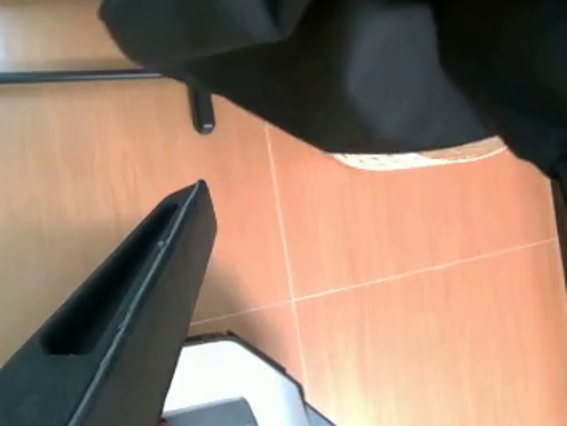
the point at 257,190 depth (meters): 1.171
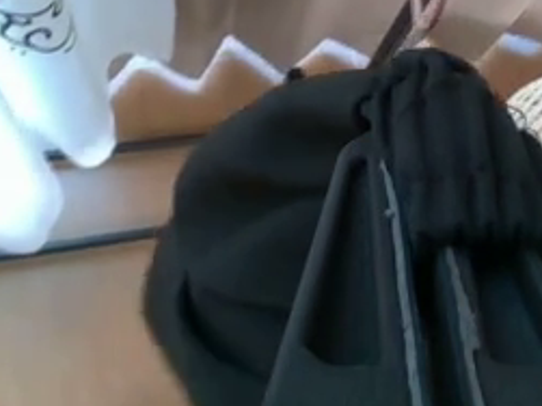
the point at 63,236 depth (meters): 1.263
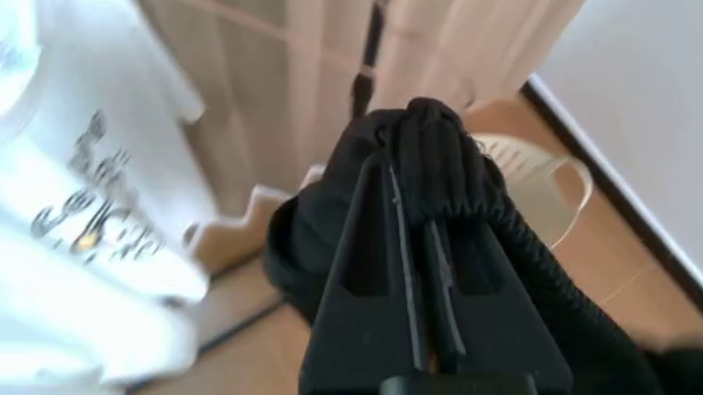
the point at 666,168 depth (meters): 1.299
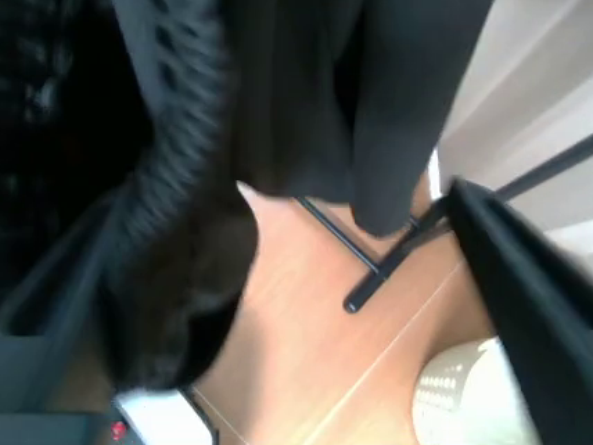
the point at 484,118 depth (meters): 1.021
